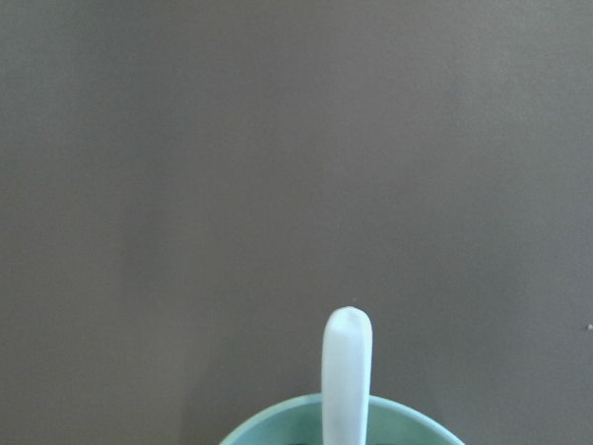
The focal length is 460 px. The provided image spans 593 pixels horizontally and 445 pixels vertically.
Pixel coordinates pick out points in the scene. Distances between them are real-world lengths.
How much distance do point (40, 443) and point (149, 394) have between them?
0.222 feet

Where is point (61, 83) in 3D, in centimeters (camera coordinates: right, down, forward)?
(-14.5, -8.6, 28.2)

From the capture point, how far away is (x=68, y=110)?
0.278 meters

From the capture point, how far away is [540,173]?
0.231 metres

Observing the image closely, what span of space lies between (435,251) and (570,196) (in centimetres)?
7.2

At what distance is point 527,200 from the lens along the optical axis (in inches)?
9.03

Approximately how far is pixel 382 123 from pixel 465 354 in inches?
4.98

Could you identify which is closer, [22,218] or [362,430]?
[362,430]

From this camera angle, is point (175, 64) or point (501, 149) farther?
point (175, 64)

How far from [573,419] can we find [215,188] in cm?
21.3

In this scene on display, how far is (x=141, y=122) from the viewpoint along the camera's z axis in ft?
0.884

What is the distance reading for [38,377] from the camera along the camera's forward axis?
0.255m

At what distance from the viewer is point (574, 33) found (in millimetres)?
239

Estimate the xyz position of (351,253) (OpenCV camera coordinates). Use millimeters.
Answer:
(29, 16, 238)

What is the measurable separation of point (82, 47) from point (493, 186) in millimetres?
256

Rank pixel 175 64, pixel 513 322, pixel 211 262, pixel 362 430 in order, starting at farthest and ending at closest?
pixel 175 64 > pixel 211 262 > pixel 513 322 > pixel 362 430

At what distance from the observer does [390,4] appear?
0.843ft

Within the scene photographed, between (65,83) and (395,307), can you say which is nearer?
(395,307)

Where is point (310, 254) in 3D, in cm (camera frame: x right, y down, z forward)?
(0.8, 1.7, 24.1)

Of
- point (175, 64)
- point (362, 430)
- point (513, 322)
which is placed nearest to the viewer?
point (362, 430)

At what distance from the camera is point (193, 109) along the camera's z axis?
265mm

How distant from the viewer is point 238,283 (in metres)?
0.245
